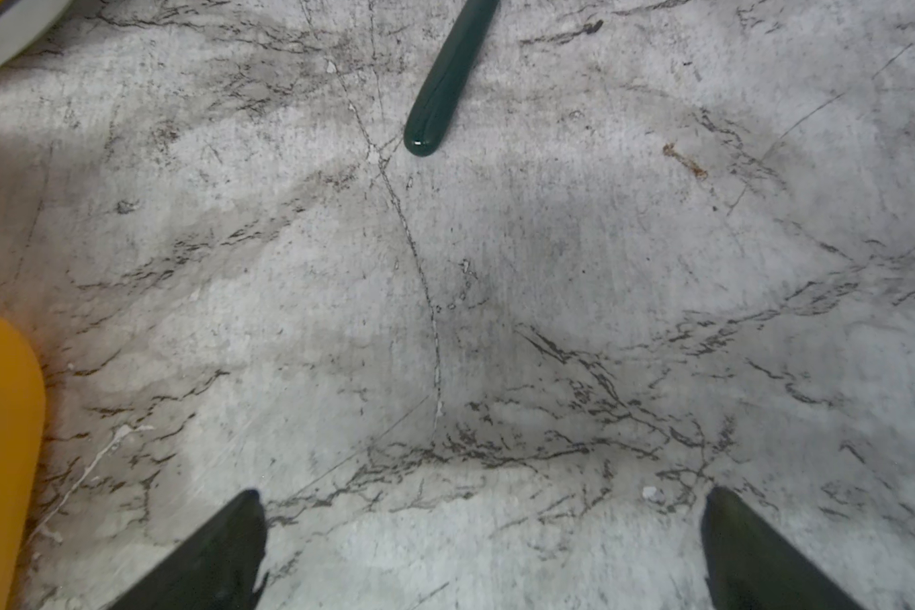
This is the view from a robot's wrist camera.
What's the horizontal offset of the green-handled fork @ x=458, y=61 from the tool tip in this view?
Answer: Left: 12 mm.
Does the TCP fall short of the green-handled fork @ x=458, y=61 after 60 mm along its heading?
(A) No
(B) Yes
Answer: B
